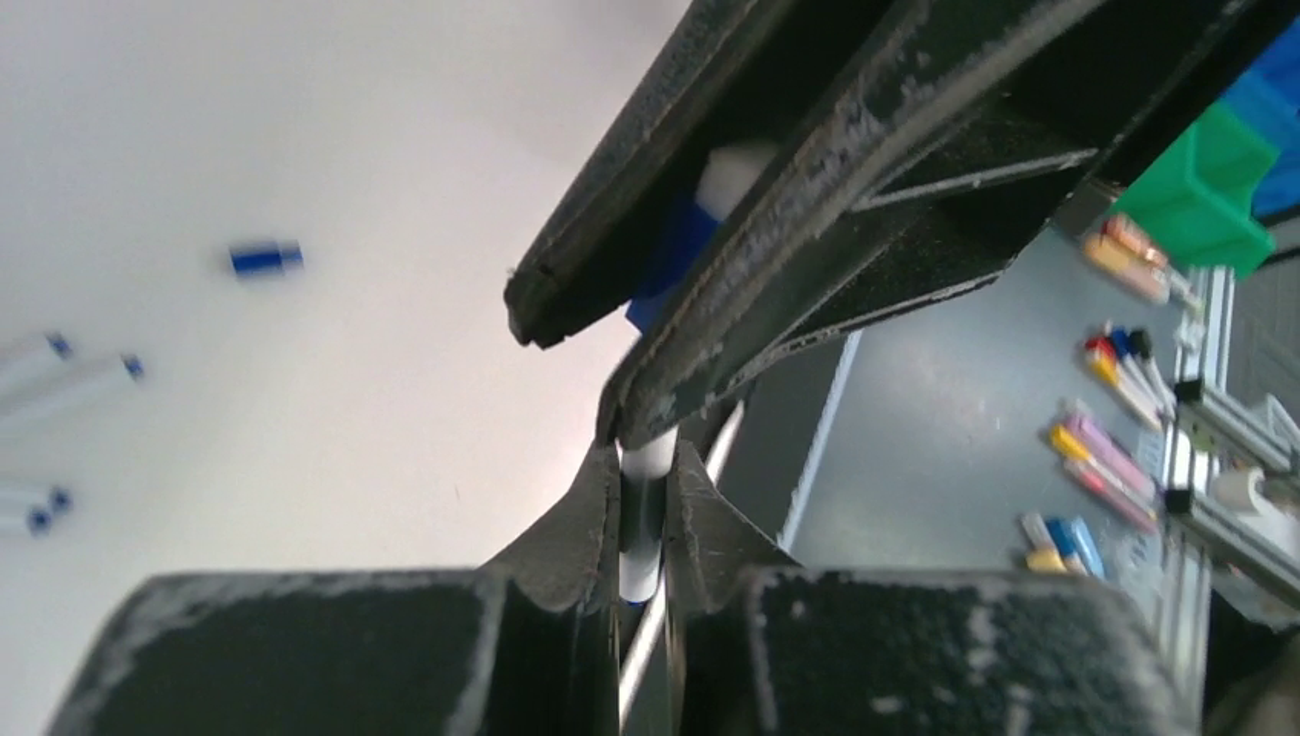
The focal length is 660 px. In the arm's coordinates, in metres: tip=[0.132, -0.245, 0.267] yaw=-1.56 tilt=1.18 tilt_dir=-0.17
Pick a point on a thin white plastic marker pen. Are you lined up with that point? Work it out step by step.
Thin white plastic marker pen: at (101, 376)
Going straight down, the gripper lands at: (476, 510)
Error right in the picture ≈ -0.184 m
Error up in the picture ≈ 0.060 m
Picture right, in the arm's axes = (cos(yaw), sin(yaw)) = (cos(-1.56), sin(-1.56)) = (0.011, -1.000)
Picture up, in the arm's axes = (-sin(yaw), cos(yaw)) = (1.000, 0.011)
Move = error right × picture right + error up × picture up = -0.184 × (0.011, -1.000) + 0.060 × (1.000, 0.011) = (0.058, 0.185) m
New position = tip + move = (0.132, -0.245) + (0.058, 0.185) = (0.190, -0.060) m
Distance to move = √(0.058² + 0.185²) = 0.194 m
Lined up (within 0.02 m)? 0.194 ≥ 0.02, so no
